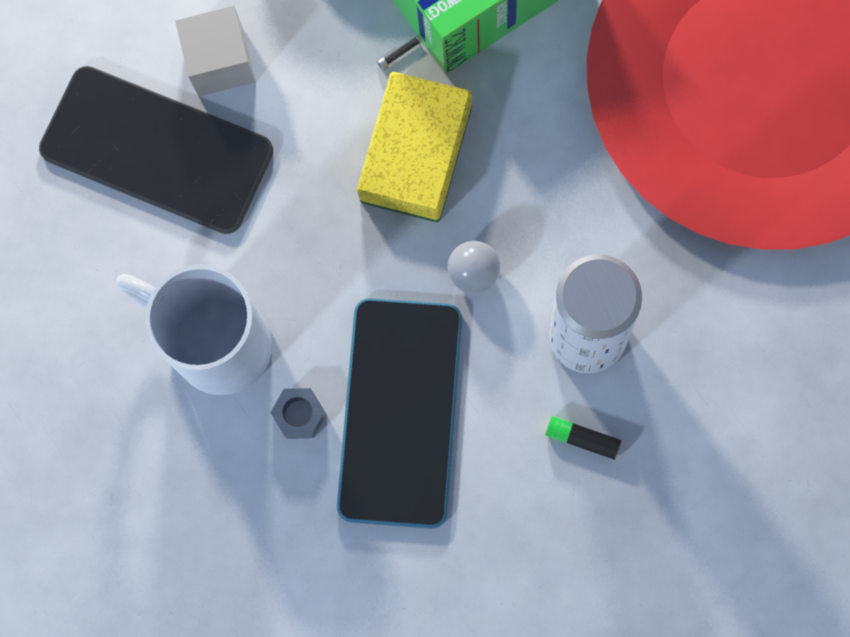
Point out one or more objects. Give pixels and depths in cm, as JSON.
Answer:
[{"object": "can", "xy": [594, 313], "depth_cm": 105.7}, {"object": "sponge", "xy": [414, 146], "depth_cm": 119.1}]

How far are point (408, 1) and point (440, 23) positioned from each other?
0.040 metres

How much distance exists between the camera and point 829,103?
1213 mm

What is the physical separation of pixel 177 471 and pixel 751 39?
50.4 centimetres

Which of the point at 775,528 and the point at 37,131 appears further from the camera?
the point at 37,131

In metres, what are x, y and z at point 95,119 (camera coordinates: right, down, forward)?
(-0.234, -0.142, 1.227)

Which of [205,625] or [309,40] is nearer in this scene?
[205,625]

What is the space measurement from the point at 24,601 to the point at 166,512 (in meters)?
0.112

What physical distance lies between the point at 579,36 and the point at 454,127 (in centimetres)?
12.1

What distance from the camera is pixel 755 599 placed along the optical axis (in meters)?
1.150

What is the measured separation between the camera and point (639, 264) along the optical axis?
1.199 metres

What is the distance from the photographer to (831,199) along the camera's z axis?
3.909 ft

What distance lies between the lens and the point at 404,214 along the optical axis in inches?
47.67

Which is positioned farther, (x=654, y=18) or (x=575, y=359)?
(x=654, y=18)

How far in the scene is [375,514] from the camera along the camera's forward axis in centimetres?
116.3

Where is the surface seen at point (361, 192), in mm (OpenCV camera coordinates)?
(-44, -86, 1187)

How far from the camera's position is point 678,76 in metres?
1.221

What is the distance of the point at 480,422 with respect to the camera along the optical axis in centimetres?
118.1
